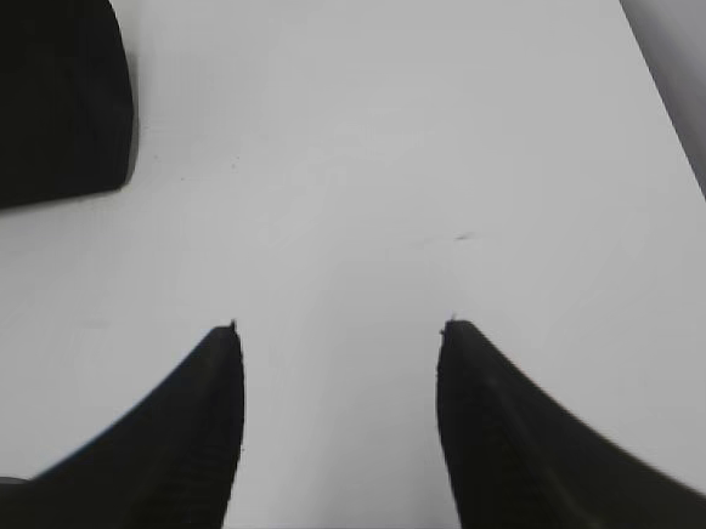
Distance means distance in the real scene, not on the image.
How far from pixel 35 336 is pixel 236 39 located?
11.48 inches

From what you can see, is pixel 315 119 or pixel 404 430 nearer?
pixel 404 430

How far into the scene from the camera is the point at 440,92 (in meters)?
0.480

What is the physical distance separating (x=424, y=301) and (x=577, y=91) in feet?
0.773

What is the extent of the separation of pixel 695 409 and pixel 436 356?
0.148 m

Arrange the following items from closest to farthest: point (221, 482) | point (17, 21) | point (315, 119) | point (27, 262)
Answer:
point (221, 482)
point (17, 21)
point (27, 262)
point (315, 119)

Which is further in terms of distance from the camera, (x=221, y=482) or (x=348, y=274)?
(x=348, y=274)

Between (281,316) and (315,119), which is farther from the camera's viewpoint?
(315,119)

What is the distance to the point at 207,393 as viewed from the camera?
0.298 feet

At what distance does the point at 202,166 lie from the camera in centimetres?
43.7

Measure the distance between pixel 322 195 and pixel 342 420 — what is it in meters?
0.162

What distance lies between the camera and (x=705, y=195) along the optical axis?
510 mm

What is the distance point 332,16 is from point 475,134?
0.583 feet

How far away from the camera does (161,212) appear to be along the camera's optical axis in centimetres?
41.5

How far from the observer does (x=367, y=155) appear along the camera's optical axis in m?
0.445

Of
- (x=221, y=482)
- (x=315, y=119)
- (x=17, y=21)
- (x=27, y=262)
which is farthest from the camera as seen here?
(x=315, y=119)

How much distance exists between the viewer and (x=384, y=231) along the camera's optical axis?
410 millimetres

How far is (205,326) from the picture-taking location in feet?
1.219

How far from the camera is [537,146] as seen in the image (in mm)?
452

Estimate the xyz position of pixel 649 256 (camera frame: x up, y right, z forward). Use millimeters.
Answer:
(5, 197, 401)

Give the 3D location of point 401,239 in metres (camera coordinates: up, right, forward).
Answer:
(0.017, 0.033, 0.407)

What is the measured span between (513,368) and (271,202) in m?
0.337

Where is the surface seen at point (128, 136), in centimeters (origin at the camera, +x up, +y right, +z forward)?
(9.5, -16.6, 43.8)
